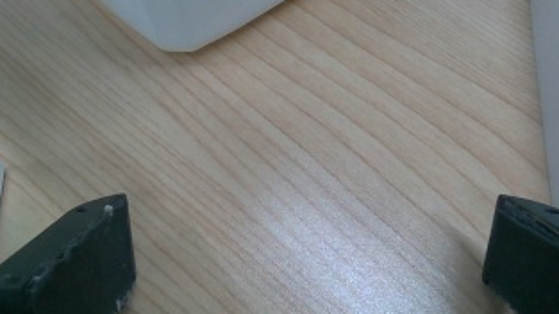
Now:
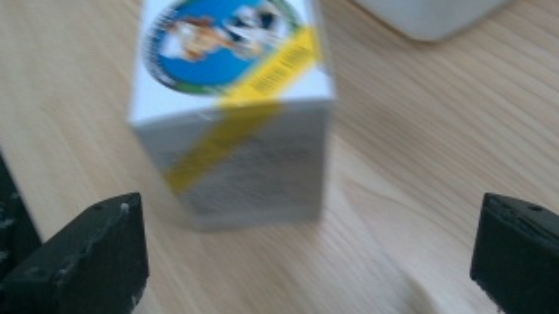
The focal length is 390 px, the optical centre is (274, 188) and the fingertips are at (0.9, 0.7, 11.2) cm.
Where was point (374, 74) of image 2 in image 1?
[114, 100]
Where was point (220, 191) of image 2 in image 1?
out of view
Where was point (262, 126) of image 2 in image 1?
out of view
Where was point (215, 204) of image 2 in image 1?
out of view
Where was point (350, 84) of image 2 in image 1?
[79, 117]
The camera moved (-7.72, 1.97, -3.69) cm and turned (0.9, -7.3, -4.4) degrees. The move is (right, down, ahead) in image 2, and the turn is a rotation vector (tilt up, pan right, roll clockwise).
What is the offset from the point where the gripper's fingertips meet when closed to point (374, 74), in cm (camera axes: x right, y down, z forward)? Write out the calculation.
Same point in image 1: (114, 100)
Lens distortion: small
Without the rotation = (114, 100) rotated by (-0.9, 7.3, 4.4) degrees = (176, 100)
Disparity in x = 176 − 374 = -198 px
Pixels from centre = 176 − 274 = -98 px
Depth = (focal length × move right − pixels from centre × move ahead) / disparity = (390 × (-7.72) − (-98) × (-3.69)) / (-198) = (-3010.8 − 361.62) / (-198) = -3372.42 / (-198) = 17.0 cm
Right of the camera = (x − centre x) × depth / focal length = (374 − 274) × 17.0 / 390 = 4.4 cm
Down from the camera = (y − centre y) × depth / focal length = (74 − 188) × 17.0 / 390 = -5.0 cm
From the fingertips = (right, down, depth) − fingertips = (4.4, -5.0, 17.0) − (0.9, 0.7, 11.2) = (3.5, -5.7, 5.8) cm
Is that point where the fingertips would close? no
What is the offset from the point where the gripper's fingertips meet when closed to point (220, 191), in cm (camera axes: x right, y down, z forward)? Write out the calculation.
Same point in image 1: out of view, so can't triangulate
Depth by eye ≈ 11.9 cm
Right of the camera = (x − centre x) × depth / focal length = (220 − 274) × 11.9 / 390 = -1.6 cm
Down from the camera = (y − centre y) × depth / focal length = (191 − 188) × 11.9 / 390 = 0.1 cm
From the fingertips = (right, down, depth) − fingertips = (-1.6, 0.1, 11.9) − (0.9, 0.7, 11.2) = (-2.5, -0.6, 0.7) cm
Is that point where the fingertips would close? maybe
